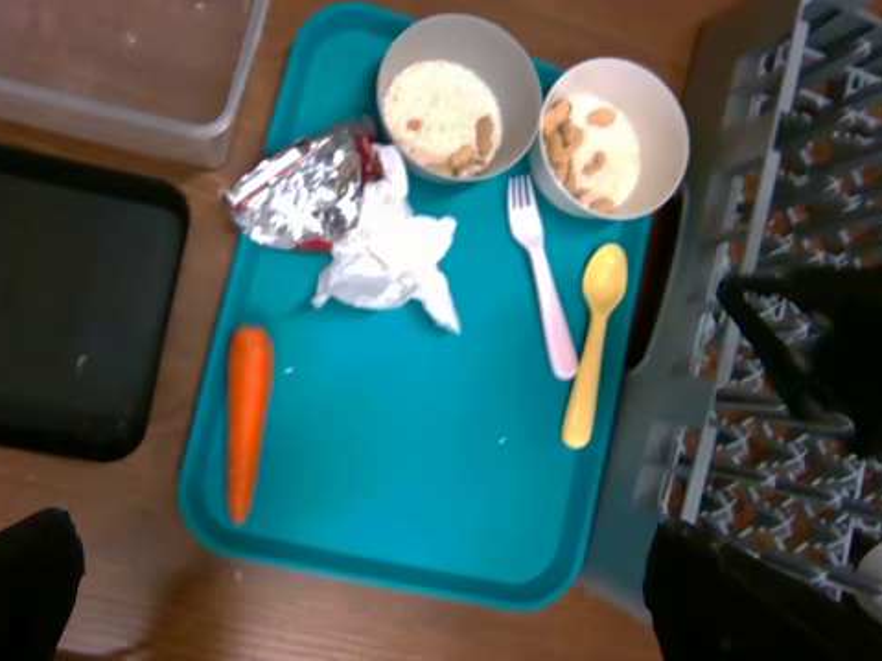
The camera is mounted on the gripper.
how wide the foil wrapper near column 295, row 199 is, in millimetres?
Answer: About 70 mm.
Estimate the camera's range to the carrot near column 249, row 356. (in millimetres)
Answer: The depth is 401 mm.
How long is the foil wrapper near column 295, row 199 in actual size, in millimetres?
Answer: I'd say 104 mm.
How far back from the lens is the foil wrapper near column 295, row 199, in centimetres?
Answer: The depth is 41.0 cm.
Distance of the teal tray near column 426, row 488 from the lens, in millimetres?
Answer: Somewhere near 443 mm.
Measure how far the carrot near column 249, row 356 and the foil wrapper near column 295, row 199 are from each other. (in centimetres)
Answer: It's about 11.1 cm.
